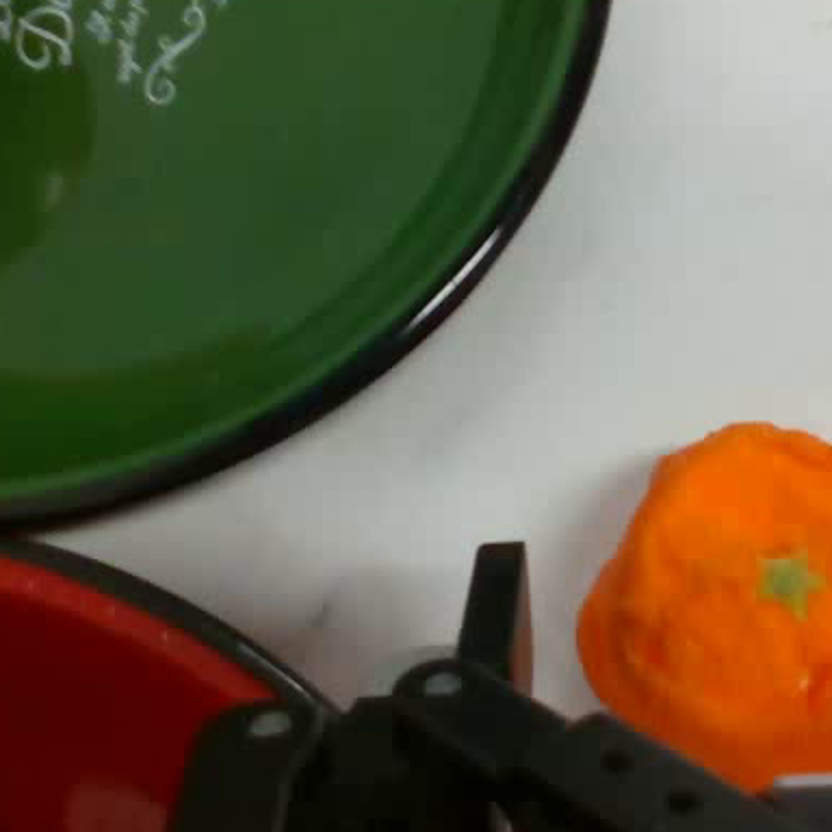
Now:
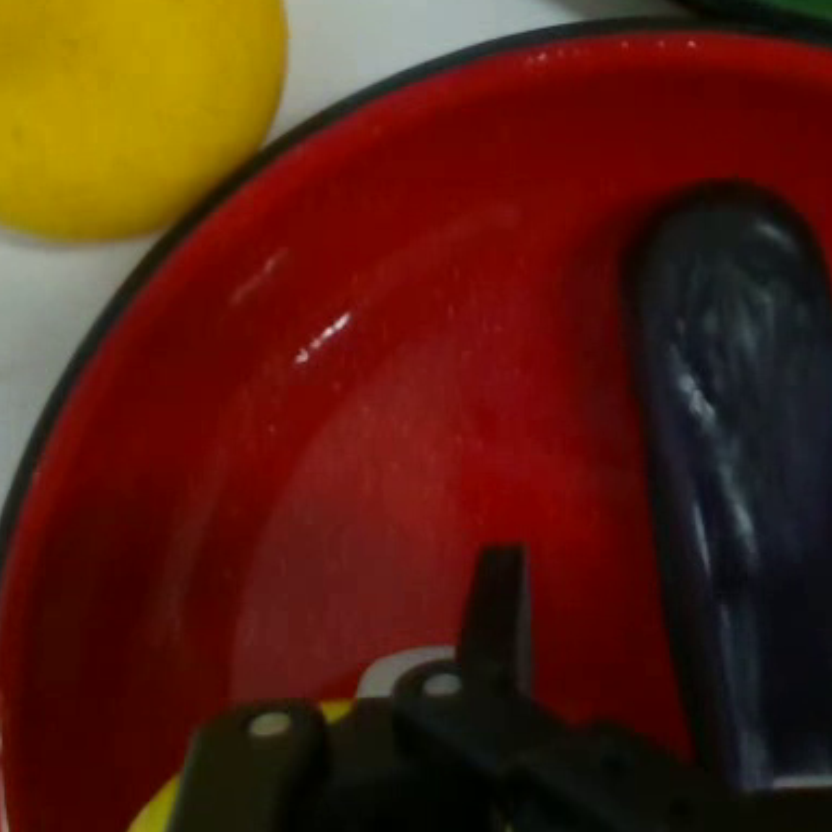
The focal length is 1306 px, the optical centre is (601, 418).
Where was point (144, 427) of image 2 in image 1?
out of view
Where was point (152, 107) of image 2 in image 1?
out of view
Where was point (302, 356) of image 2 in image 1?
out of view
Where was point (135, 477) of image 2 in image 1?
out of view
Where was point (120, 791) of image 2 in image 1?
out of view
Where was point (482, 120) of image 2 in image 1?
out of view
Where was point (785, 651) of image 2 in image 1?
out of view
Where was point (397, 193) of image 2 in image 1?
out of view
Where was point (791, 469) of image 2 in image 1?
out of view
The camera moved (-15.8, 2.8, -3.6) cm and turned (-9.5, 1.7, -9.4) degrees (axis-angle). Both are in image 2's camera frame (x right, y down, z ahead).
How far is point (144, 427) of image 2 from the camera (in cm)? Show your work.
In image 1: out of view, so can't triangulate
Depth by eye ≈ 22.9 cm
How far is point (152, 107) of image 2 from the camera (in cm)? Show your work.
In image 1: out of view, so can't triangulate
Depth by eye ≈ 22.6 cm
